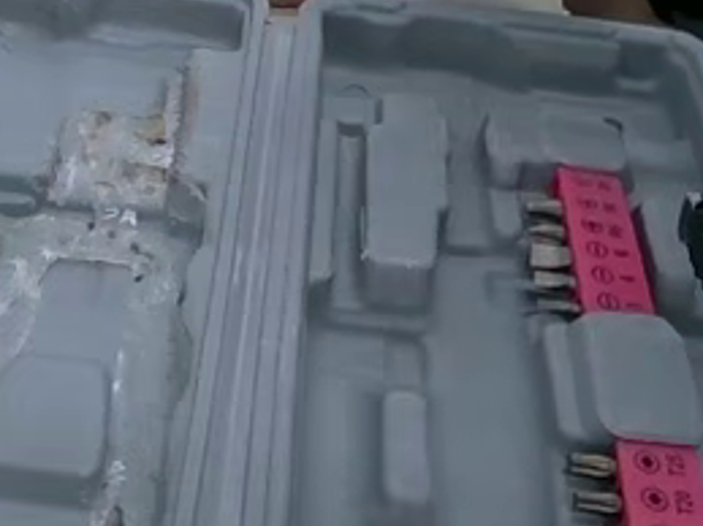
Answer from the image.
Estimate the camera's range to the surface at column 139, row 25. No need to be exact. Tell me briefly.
The surface at column 139, row 25 appears at a camera distance of 30cm.
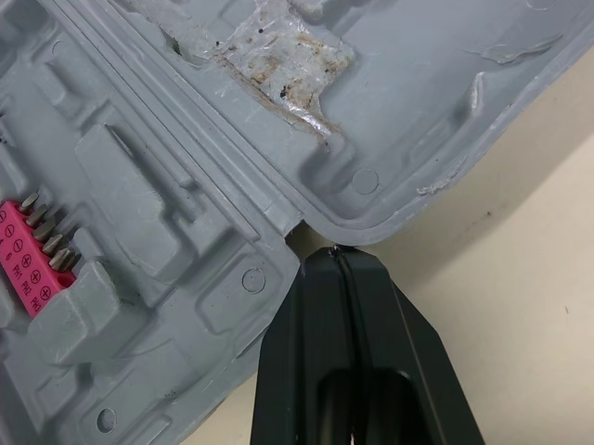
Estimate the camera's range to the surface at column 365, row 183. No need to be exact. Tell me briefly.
The surface at column 365, row 183 appears at a camera distance of 11cm.
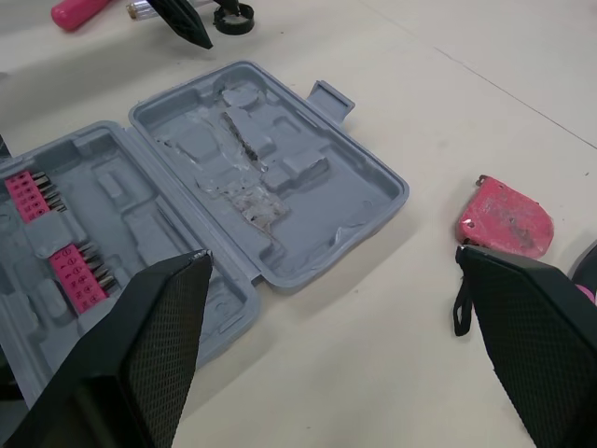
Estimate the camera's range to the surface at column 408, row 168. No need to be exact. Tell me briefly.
The surface at column 408, row 168 appears at a camera distance of 29cm.
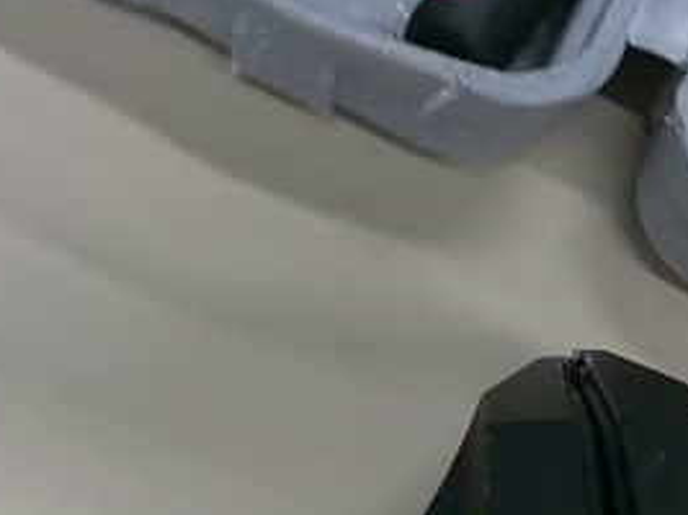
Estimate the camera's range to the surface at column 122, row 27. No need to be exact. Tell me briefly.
The surface at column 122, row 27 appears at a camera distance of 13cm.
